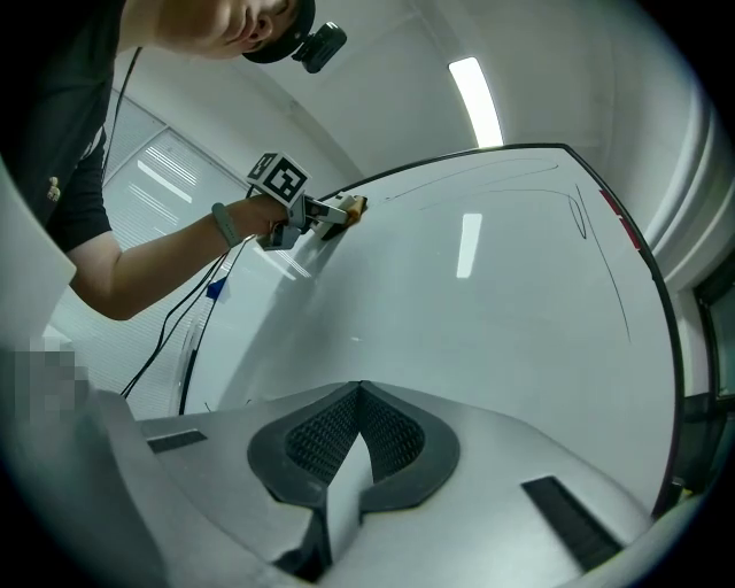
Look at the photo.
**Question:** depth of pixel (383, 325)
(in mm)
**Answer:** 197mm

**Question:** depth of pixel (525, 332)
(in mm)
**Answer:** 131mm

**Question:** depth of pixel (239, 163)
(in mm)
**Answer:** 1019mm

